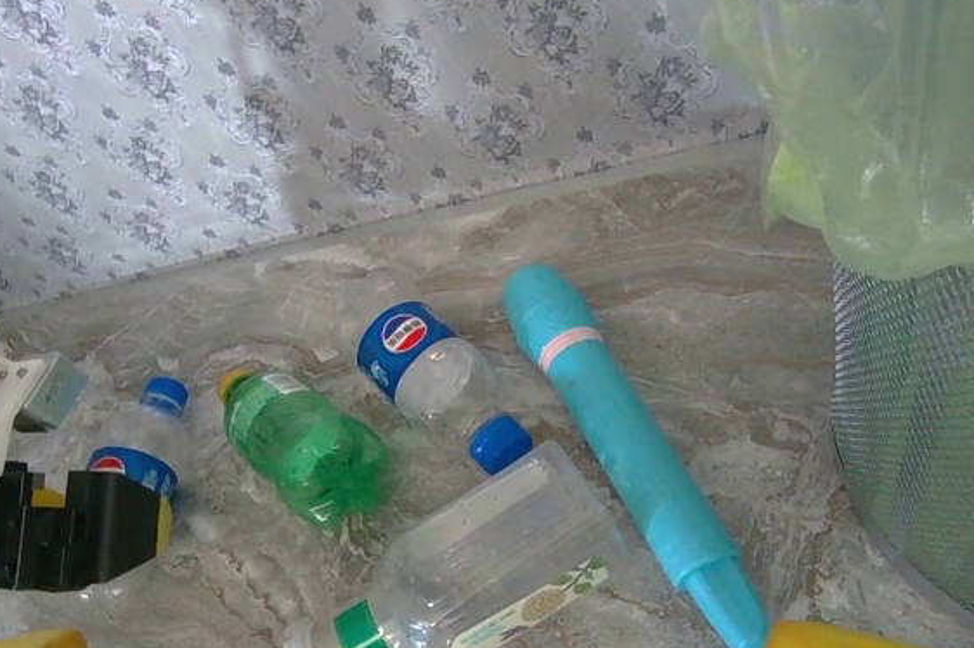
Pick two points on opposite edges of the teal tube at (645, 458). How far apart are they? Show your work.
Physical size ~ 3.3 cm
Edges: (610, 481), (670, 443)
Apparent size = sqrt((670 - 610)**2 + (481 - 443)**2) = 71 px
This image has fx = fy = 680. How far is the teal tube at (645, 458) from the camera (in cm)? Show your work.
Depth = focal length * physical size / apparent size = 680 * 3.3 / 71 = 31.6 cm
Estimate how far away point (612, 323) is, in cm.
40.4
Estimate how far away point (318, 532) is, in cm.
40.4
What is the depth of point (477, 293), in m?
0.46
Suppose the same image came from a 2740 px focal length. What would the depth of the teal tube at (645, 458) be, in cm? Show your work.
Depth = focal length * physical size / apparent size = 2740 * 3.3 / 71 = 127.4 cm
